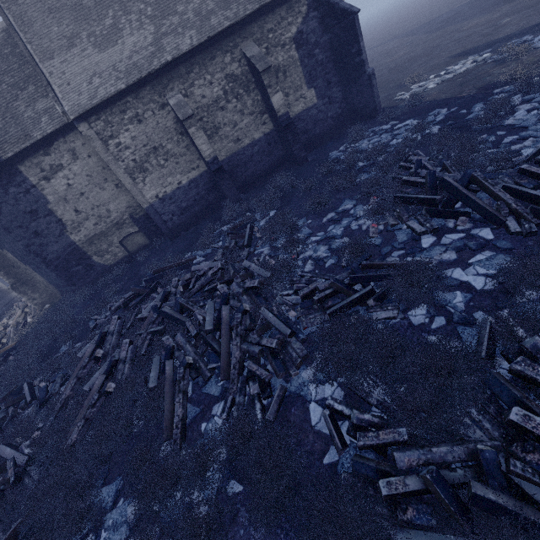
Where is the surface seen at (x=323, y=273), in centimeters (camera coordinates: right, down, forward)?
(142, 10, 714)

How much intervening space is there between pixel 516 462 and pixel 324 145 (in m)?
16.1

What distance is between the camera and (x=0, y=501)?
236 inches

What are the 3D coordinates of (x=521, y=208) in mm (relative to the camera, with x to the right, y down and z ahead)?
(5203, -1264, 5578)

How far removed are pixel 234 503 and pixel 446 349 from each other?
413 cm

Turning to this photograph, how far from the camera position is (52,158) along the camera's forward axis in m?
12.8

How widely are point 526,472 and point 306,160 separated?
1475 cm

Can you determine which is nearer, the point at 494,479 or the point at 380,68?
the point at 494,479

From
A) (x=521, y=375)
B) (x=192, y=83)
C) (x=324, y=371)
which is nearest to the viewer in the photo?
(x=521, y=375)

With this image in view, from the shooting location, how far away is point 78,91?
11.8 m

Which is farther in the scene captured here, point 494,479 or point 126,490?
point 126,490

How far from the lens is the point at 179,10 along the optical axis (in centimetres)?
1220

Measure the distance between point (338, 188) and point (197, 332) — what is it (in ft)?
24.3

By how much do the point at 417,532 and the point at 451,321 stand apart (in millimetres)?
3145

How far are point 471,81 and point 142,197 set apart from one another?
56.2 feet

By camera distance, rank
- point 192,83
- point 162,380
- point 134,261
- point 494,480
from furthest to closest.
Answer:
point 134,261 → point 192,83 → point 162,380 → point 494,480

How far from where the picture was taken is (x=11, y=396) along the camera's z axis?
30.3 feet

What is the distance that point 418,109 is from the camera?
13.3 meters

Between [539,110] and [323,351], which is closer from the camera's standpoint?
[323,351]

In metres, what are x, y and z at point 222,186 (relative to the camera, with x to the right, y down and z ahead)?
(-2.51, -4.37, 14.20)

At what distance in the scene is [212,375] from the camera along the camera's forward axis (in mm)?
6332

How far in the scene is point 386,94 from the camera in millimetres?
17891

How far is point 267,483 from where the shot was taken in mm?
3957
